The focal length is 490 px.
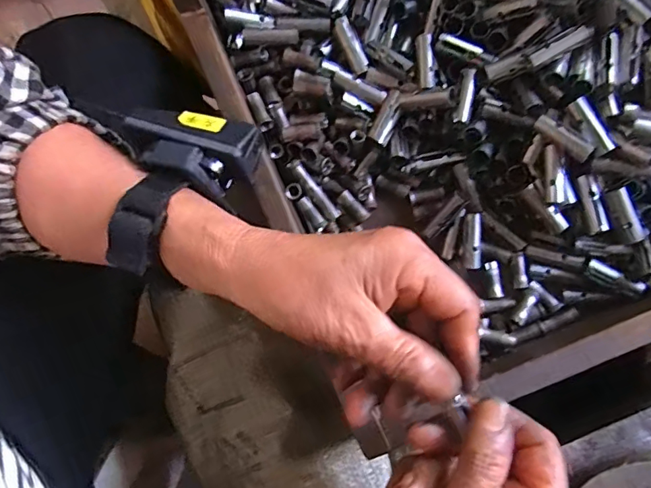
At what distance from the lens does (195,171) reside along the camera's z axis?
0.261 m

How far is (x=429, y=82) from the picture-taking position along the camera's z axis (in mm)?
317

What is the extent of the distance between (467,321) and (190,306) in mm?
210

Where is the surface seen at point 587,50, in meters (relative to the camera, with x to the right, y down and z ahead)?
(0.160, -0.118, 0.290)

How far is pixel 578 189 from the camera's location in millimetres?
297

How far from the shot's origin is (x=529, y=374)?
0.901 ft

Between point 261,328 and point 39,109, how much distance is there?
0.189m

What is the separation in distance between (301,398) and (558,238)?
207mm

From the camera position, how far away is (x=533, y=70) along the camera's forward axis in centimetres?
29.3

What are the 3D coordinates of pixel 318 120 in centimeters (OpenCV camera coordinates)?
(-0.5, -8.4, 33.5)

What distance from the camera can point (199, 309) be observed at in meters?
0.357

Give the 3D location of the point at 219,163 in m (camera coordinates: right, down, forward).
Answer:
(-0.057, -0.043, 0.269)

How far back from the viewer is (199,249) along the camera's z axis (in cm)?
23.8

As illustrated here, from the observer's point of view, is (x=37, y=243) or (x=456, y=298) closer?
(x=456, y=298)

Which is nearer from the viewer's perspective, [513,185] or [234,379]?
[513,185]

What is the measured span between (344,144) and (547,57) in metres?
0.136

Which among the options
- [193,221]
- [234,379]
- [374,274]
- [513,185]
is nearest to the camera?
[374,274]

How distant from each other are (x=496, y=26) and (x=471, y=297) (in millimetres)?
187

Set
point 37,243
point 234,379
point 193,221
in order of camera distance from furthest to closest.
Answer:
point 234,379
point 37,243
point 193,221

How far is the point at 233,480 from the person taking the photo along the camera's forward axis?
13.28 inches

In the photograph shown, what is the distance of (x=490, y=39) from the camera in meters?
0.307

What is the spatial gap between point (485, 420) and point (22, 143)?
10.57 inches

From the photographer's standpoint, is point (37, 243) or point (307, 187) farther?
point (307, 187)
